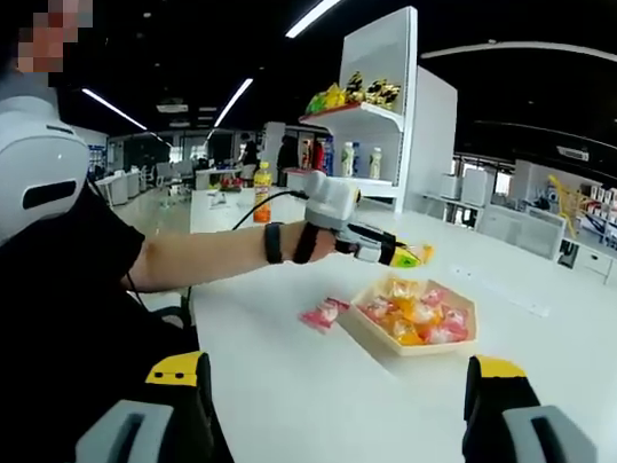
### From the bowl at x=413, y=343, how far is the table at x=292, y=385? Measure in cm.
16 centimeters

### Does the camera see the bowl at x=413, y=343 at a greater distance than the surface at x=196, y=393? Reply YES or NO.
YES

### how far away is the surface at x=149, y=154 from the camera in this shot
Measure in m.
5.44 meters

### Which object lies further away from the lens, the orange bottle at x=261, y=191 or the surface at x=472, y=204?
the surface at x=472, y=204

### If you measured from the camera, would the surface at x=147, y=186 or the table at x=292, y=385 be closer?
the table at x=292, y=385

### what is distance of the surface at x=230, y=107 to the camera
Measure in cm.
551 centimeters

